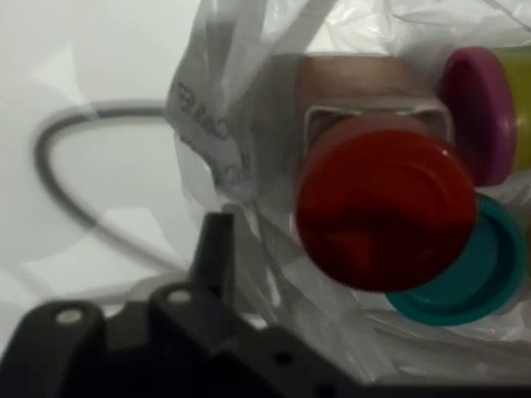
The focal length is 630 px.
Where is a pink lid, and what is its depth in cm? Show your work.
Pixel: (476, 95)
Opposite edges: (459, 50), (505, 179)
Size in pixels = sqrt((505 - 459)**2 + (179 - 50)**2) = 137 px
Actual size ~ 4.8 cm
Depth = focal length * actual size / size in pixels = 630 * 4.8 / 137 = 22.1 cm
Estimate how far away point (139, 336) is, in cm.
11.3
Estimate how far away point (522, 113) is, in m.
0.20
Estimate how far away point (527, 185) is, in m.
0.26
